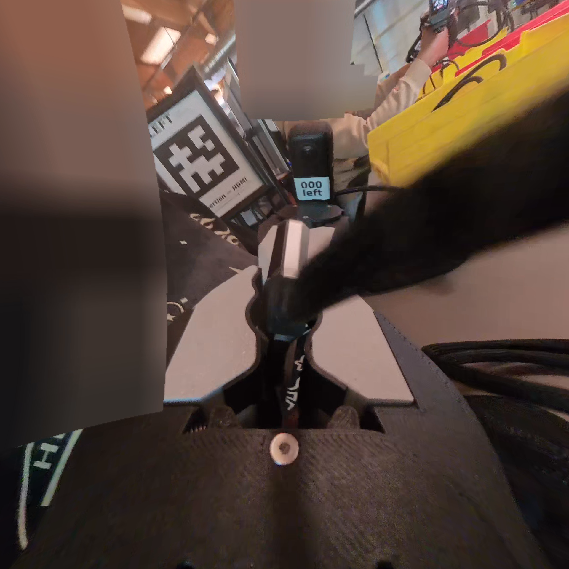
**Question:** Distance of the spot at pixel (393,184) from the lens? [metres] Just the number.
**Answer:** 0.386

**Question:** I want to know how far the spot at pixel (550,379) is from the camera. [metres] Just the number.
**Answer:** 0.128

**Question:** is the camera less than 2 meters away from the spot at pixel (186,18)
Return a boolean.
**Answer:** false

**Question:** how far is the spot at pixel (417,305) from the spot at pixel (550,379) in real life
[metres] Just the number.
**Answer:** 0.095

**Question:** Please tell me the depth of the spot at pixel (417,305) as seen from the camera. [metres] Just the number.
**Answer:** 0.215

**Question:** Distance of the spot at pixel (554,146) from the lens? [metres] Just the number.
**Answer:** 0.034

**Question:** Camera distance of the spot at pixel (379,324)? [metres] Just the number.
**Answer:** 0.088

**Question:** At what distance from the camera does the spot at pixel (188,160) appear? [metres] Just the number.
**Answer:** 0.596

